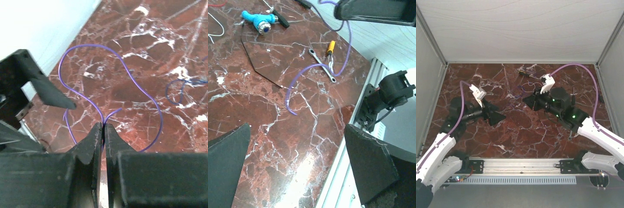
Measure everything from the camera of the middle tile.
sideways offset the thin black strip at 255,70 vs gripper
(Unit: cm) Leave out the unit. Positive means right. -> -10.0
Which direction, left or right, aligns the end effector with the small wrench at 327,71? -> right
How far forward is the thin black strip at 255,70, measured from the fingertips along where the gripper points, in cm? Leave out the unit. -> 26.0
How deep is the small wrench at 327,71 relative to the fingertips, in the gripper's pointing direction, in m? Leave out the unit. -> 0.353
